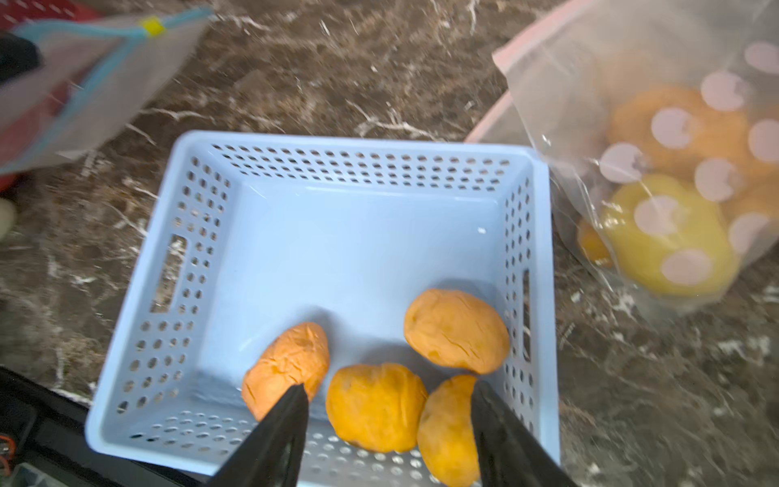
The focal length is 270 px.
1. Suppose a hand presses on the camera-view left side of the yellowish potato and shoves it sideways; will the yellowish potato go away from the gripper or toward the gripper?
away from the gripper
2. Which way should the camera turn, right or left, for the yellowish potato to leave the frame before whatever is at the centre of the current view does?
left
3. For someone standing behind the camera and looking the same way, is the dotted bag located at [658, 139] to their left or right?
right
